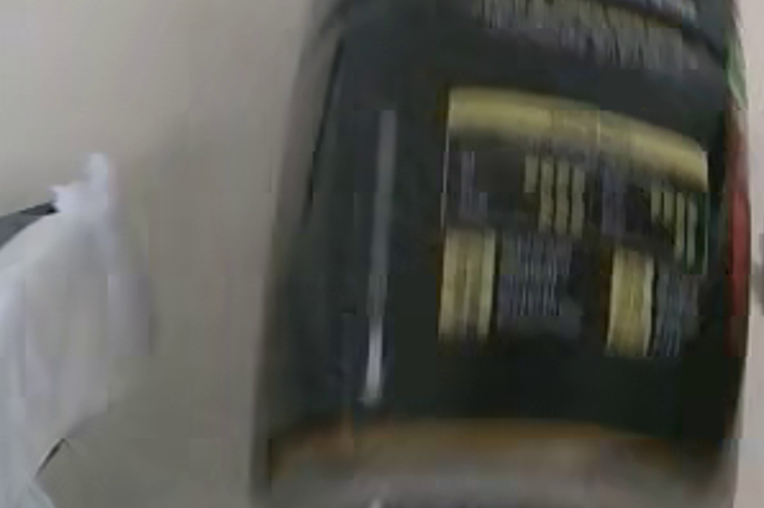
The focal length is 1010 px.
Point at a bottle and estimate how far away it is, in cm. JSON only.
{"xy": [511, 157], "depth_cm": 10.6}
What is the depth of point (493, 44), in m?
0.11
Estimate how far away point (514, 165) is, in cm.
10.6
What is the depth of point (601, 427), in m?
0.10
